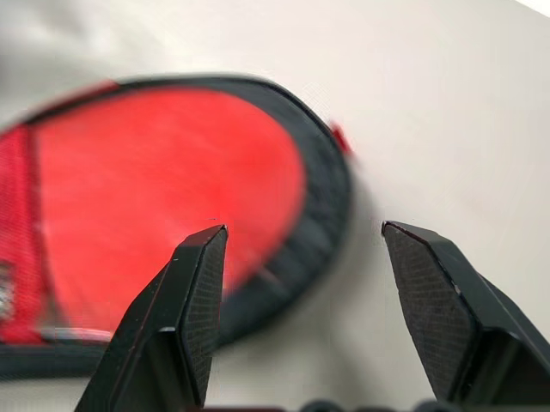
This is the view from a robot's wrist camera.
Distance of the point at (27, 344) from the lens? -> Approximately 135 mm.
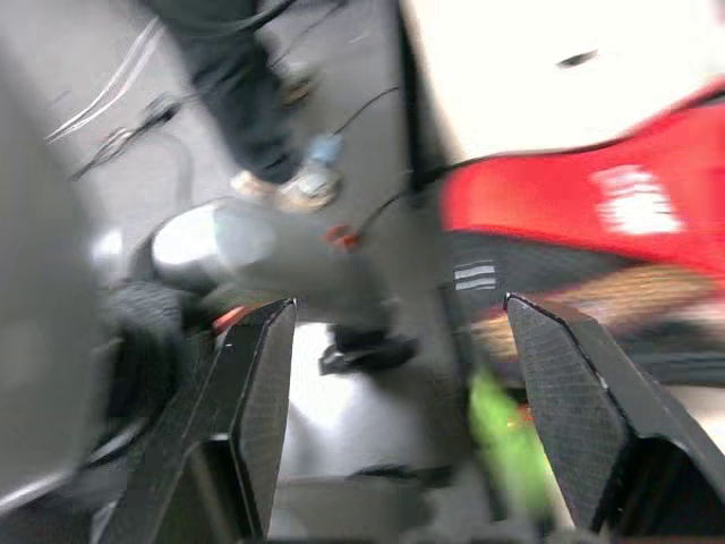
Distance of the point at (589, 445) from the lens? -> Approximately 70 mm.
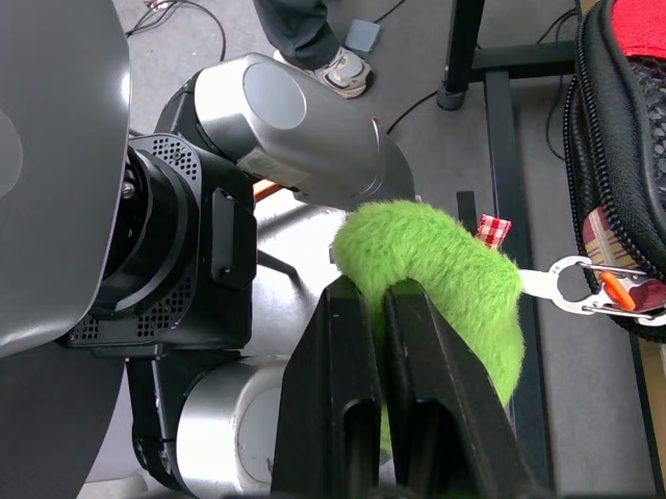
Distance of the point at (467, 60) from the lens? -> Approximately 874 mm.
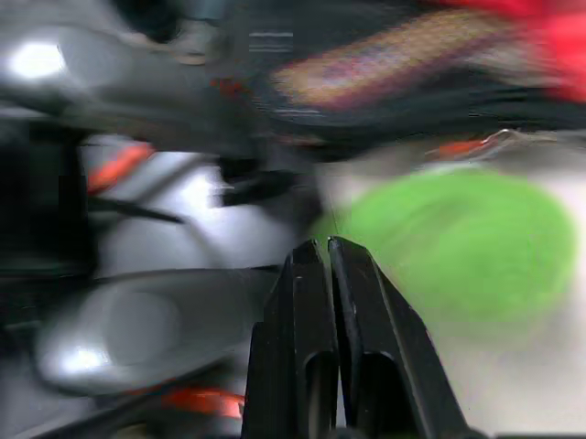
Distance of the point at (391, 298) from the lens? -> Approximately 73 mm.
